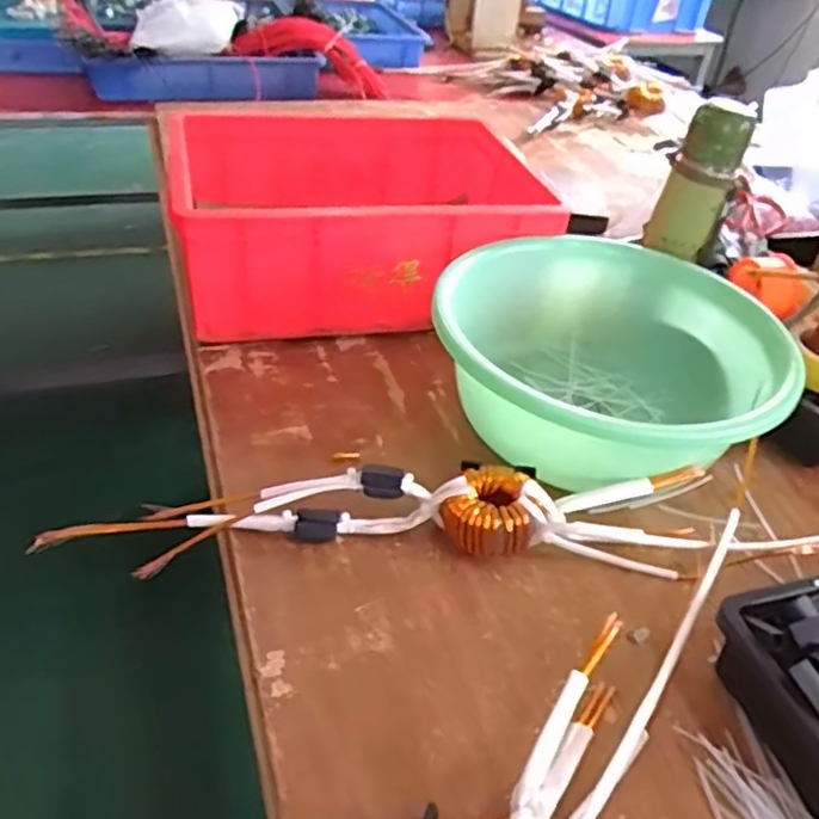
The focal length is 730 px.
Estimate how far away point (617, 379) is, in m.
0.625
